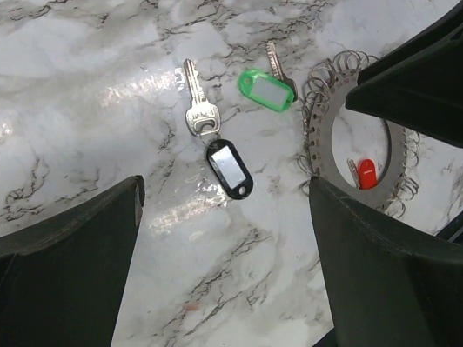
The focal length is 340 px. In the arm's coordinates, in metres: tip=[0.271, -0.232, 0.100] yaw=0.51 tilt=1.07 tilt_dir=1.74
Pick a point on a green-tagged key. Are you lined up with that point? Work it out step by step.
Green-tagged key: at (259, 86)
Where the gripper would land if lowered vertically: (161, 182)
Gap right in the picture ≈ 0.073 m
Gap up in the picture ≈ 0.073 m
Picture right, in the arm's axes = (cos(yaw), sin(yaw)) = (cos(0.51), sin(0.51)) = (0.873, 0.488)
Picture up, in the arm's axes = (-sin(yaw), cos(yaw)) = (-0.488, 0.873)
Move = gap right * picture right + gap up * picture up = 0.073 * (0.873, 0.488) + 0.073 * (-0.488, 0.873) = (0.028, 0.099) m
New position = tip + move = (0.271, -0.232) + (0.028, 0.099) = (0.299, -0.133) m
Length of the move = sqrt(0.028^2 + 0.099^2) = 0.103 m
Lined up (within 0.02 m)? 0.103 >= 0.02, so no
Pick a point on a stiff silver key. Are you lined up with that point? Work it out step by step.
Stiff silver key: at (204, 116)
Where the gripper would land if lowered vertically: (161, 182)
Gap right in the picture ≈ 0.028 m
Gap up in the picture ≈ 0.045 m
Picture right, in the arm's axes = (cos(yaw), sin(yaw)) = (cos(0.51), sin(0.51)) = (0.873, 0.488)
Picture up, in the arm's axes = (-sin(yaw), cos(yaw)) = (-0.488, 0.873)
Move = gap right * picture right + gap up * picture up = 0.028 * (0.873, 0.488) + 0.045 * (-0.488, 0.873) = (0.002, 0.053) m
New position = tip + move = (0.271, -0.232) + (0.002, 0.053) = (0.273, -0.179) m
Length of the move = sqrt(0.002^2 + 0.053^2) = 0.053 m
Lined up (within 0.02 m)? 0.053 >= 0.02, so no
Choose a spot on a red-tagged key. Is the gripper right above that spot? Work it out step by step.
Red-tagged key: at (365, 170)
Where the gripper would land if lowered vertically: (161, 182)
Gap right in the picture ≈ 0.194 m
Gap up in the picture ≈ 0.009 m
Picture right, in the arm's axes = (cos(yaw), sin(yaw)) = (cos(0.51), sin(0.51)) = (0.873, 0.488)
Picture up, in the arm's axes = (-sin(yaw), cos(yaw)) = (-0.488, 0.873)
Move = gap right * picture right + gap up * picture up = 0.194 * (0.873, 0.488) + 0.009 * (-0.488, 0.873) = (0.165, 0.103) m
New position = tip + move = (0.271, -0.232) + (0.165, 0.103) = (0.436, -0.129) m
Length of the move = sqrt(0.165^2 + 0.103^2) = 0.195 m
Lined up (within 0.02 m)? 0.195 >= 0.02, so no
